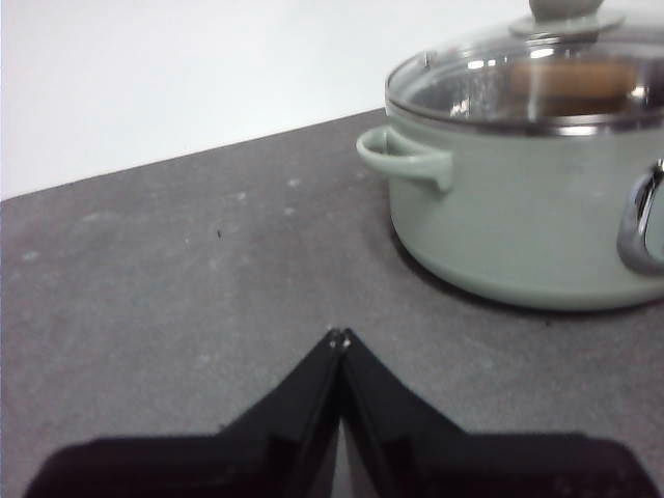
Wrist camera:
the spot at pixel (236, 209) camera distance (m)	0.55
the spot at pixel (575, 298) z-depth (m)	0.29
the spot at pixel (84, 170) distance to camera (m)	0.72
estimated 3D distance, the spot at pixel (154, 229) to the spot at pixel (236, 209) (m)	0.10
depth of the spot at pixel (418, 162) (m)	0.28
